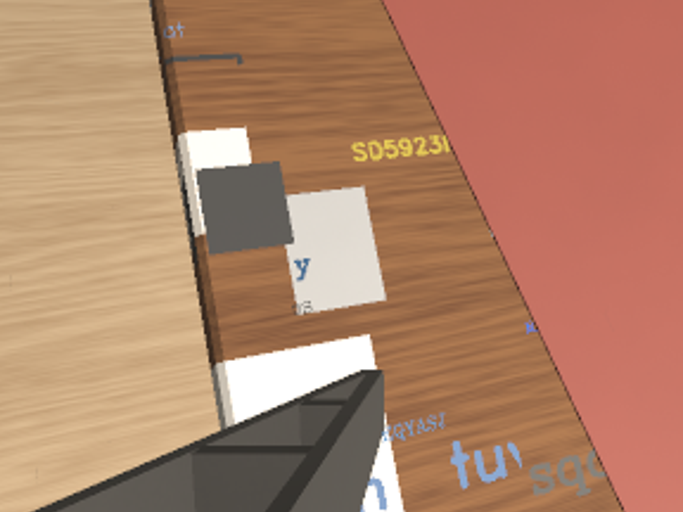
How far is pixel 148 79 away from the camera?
94.8 cm

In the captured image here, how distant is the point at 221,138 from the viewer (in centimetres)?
23.7

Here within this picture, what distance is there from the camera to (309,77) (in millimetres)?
245

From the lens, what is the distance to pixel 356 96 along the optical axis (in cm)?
24.6

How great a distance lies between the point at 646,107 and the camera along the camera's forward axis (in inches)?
10.38

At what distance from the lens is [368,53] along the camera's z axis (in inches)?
9.84
